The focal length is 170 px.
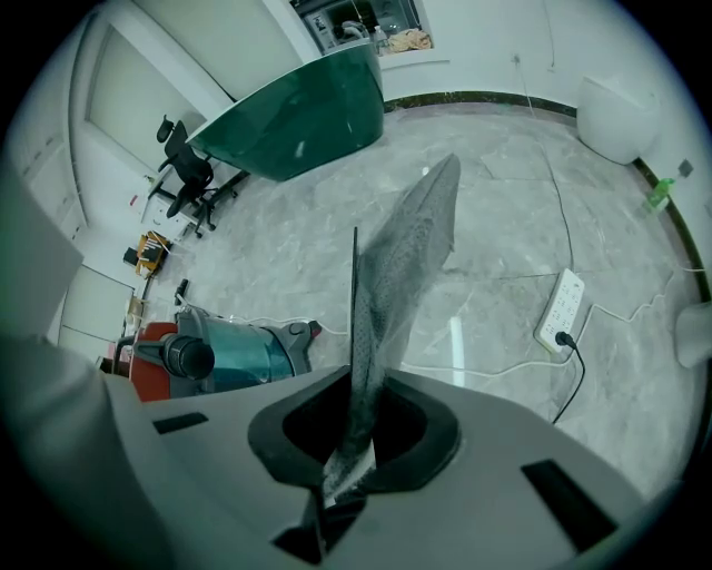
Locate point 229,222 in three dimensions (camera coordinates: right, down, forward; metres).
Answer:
(-1.053, -0.536, 1.160)

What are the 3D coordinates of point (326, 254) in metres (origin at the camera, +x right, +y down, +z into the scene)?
(-0.113, -0.120, 0.618)

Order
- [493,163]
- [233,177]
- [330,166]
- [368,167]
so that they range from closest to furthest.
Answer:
[493,163]
[368,167]
[330,166]
[233,177]

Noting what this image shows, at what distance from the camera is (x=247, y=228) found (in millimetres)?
963

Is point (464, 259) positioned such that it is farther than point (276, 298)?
No

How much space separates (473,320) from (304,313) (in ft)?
1.681

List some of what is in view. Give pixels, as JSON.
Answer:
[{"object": "speckled bag", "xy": [406, 257]}]

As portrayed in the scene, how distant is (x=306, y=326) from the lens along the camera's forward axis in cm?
46.5

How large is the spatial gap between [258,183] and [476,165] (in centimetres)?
157.3

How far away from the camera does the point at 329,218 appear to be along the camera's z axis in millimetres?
684

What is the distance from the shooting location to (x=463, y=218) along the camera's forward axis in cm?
47.0

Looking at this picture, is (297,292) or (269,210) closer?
(297,292)

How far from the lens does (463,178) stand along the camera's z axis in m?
0.518

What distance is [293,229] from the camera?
0.754 metres

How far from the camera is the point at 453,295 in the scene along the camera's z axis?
413mm

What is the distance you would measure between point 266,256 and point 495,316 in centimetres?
91.8

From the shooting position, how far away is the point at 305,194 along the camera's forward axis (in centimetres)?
83.1

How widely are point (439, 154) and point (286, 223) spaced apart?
0.807m
